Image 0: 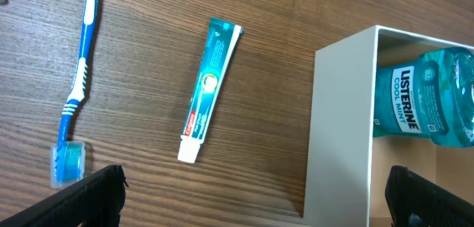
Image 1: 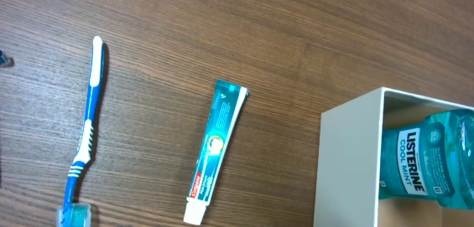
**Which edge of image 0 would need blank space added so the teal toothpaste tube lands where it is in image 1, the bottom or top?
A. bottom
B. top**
B. top

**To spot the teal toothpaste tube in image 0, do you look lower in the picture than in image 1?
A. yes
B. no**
B. no

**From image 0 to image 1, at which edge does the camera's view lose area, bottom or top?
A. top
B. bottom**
B. bottom

